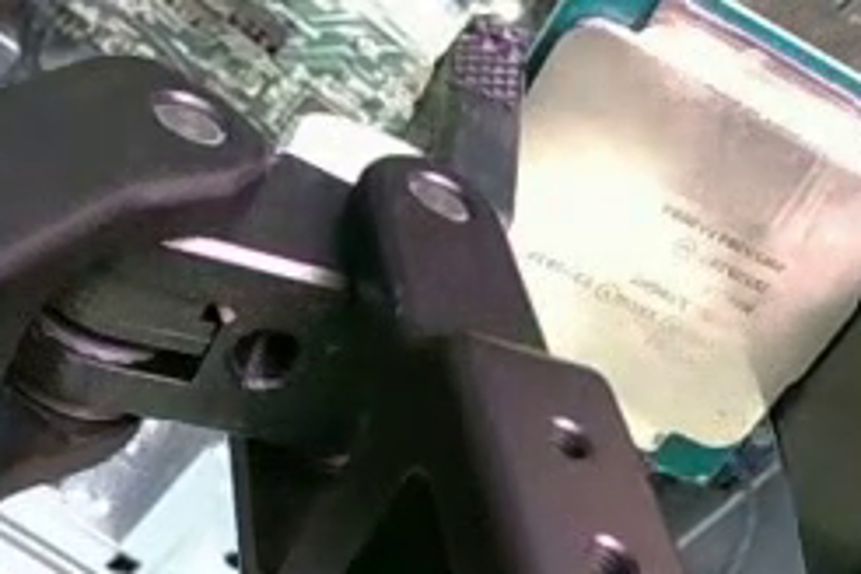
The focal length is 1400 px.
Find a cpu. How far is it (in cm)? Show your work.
Position in the image: (729, 232)
Edges: (519, 126), (846, 323)
Size in the image = sqrt((846 - 519)**2 + (323 - 126)**2) = 382 px
Real size ~ 4.2 cm
Depth = focal length * real size / size in the image = 1400 * 4.2 / 382 = 15.4 cm
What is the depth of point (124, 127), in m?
0.10
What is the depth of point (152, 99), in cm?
10.5
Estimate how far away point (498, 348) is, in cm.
9.3
